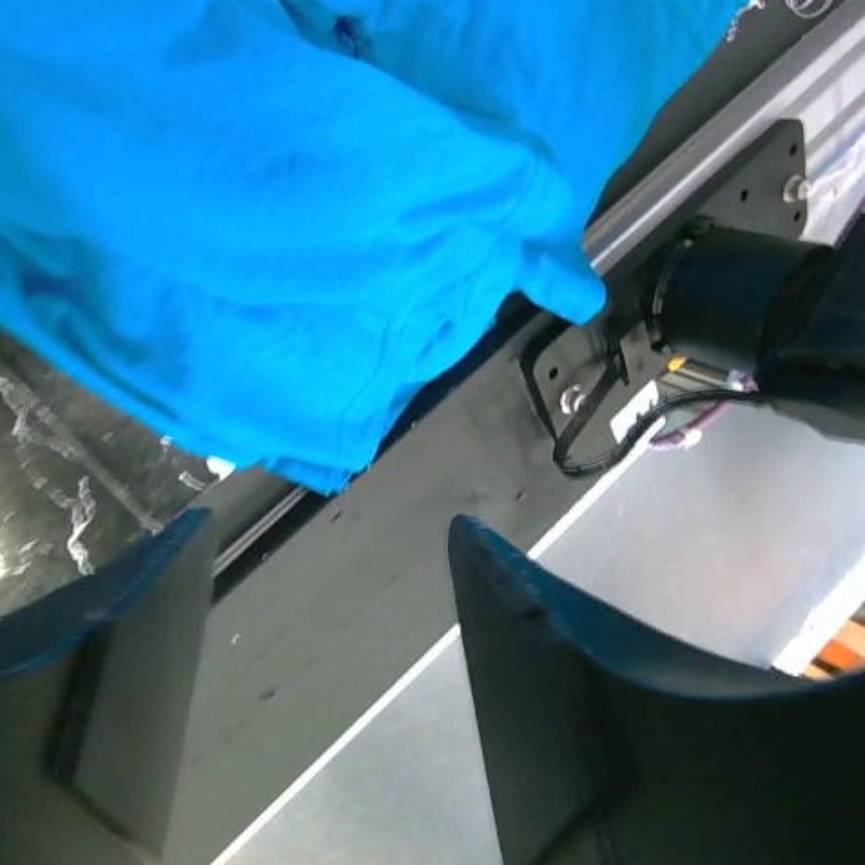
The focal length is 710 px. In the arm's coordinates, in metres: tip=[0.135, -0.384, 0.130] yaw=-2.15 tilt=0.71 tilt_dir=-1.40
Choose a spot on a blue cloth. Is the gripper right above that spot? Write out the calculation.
Blue cloth: pixel (251, 211)
Spot straight below the gripper: (173, 395)
Error right in the picture: about 0.018 m
Error up in the picture: about 0.057 m
Picture right, in the arm's axes = (cos(yaw), sin(yaw)) = (cos(-2.15), sin(-2.15)) = (-0.547, -0.837)
Picture up, in the arm's axes = (-sin(yaw), cos(yaw)) = (0.837, -0.547)
Move = error right * picture right + error up * picture up = 0.018 * (-0.547, -0.837) + 0.057 * (0.837, -0.547) = (0.038, -0.046) m
New position = tip + move = (0.135, -0.384) + (0.038, -0.046) = (0.173, -0.430) m
Length of the move = sqrt(0.038^2 + (-0.046)^2) = 0.060 m
Lined up (within 0.02 m)? 0.060 >= 0.02, so no
